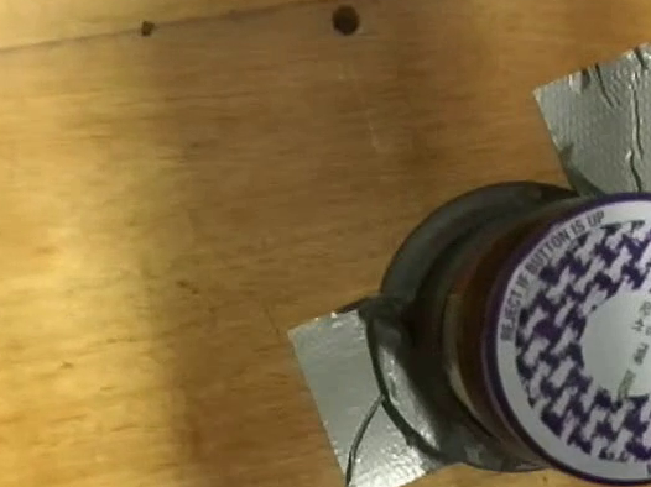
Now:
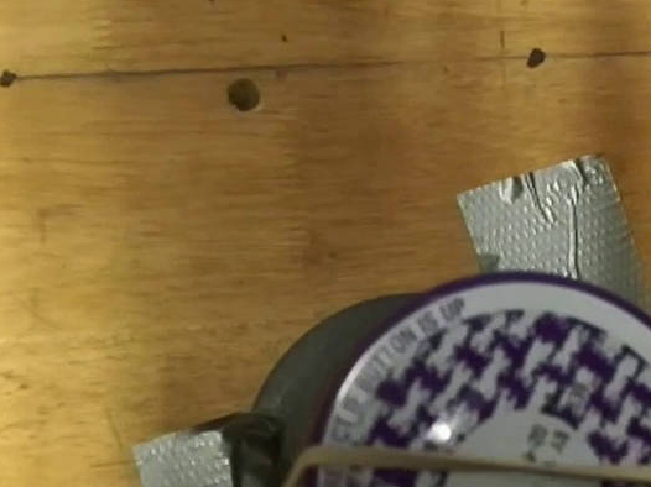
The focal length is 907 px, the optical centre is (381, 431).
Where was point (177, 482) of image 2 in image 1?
[326, 357]
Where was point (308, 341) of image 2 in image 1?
[420, 232]
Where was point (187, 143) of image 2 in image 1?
[302, 70]
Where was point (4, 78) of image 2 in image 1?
[144, 28]
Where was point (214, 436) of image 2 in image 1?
[351, 318]
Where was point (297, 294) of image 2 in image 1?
[406, 193]
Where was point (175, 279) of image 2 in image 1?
[305, 190]
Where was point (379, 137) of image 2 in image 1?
[463, 47]
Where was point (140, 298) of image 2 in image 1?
[279, 209]
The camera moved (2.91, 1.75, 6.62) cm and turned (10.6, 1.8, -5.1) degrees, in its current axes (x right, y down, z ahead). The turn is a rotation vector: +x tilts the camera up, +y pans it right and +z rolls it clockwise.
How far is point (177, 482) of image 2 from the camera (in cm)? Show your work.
In image 1: (326, 357)
Lens distortion: small
With the camera's turn undone = (326, 357) rotated by (-10.6, -1.8, 5.1) degrees = (297, 519)
Disparity in x = 297 − 177 = 120 px
Pixels from centre = 297 − 381 = -84 px
Depth = (focal length × move right − pixels from centre × move ahead) ÷ disparity = (907 × 2.91 − (-84) × 6.62) ÷ 120 = (2639.37 − (-556.08)) ÷ 120 = 3195.45 ÷ 120 = 26.6 cm
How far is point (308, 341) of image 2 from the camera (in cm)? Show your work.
In image 1: (420, 232)
Lens distortion: small
With the camera's turn undone = (420, 232) rotated by (-10.6, -1.8, 5.1) degrees = (401, 406)
Disparity in x = 401 − 308 = 93 px
Pixels from centre = 401 − 381 = 20 px
Depth = (focal length × move right − pixels from centre × move ahead) ÷ disparity = (907 × 2.91 − 20 × 6.62) ÷ 93 = (2639.37 − 132.4) ÷ 93 = 2506.97 ÷ 93 = 27.0 cm
